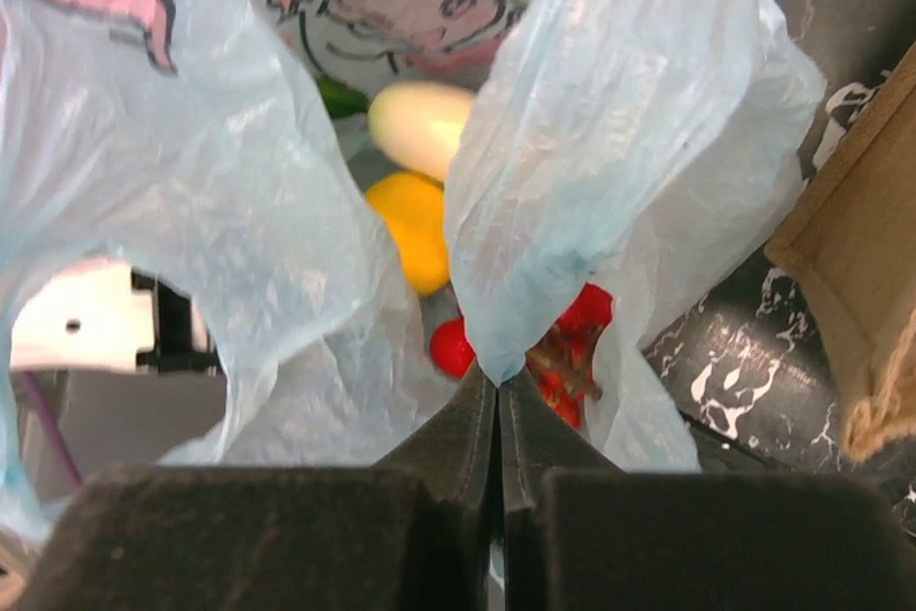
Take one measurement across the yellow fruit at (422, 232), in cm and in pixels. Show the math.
True size ≈ 7.9 cm
Endpoints: (393, 174), (448, 281)
Size in pixels = √((448 − 393)² + (281 − 174)²) = 120 px
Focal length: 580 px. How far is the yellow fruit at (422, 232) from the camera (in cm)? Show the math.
Depth = focal length × true size / size in pixels = 580 × 7.9 / 120 = 38.2 cm
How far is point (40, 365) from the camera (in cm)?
29.9
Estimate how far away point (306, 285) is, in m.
0.236
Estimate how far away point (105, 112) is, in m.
0.187
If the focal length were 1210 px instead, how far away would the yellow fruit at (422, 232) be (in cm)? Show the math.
Depth = focal length × true size / size in pixels = 1210 × 7.9 / 120 = 79.7 cm
